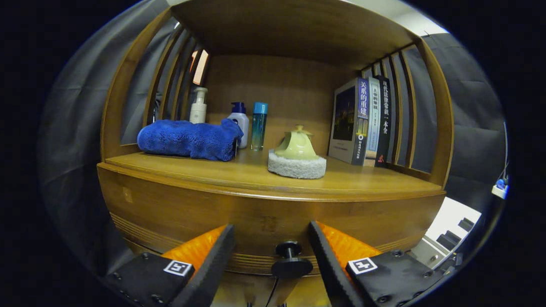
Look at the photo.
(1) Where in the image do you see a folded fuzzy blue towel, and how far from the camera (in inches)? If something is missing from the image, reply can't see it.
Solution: 190,139, 8.6 inches
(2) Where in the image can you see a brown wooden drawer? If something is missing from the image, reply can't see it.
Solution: 259,220
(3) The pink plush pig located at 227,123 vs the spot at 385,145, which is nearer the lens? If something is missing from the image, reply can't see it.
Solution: can't see it
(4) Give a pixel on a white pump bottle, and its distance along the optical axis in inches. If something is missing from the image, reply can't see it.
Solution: 199,105, 16.2 inches
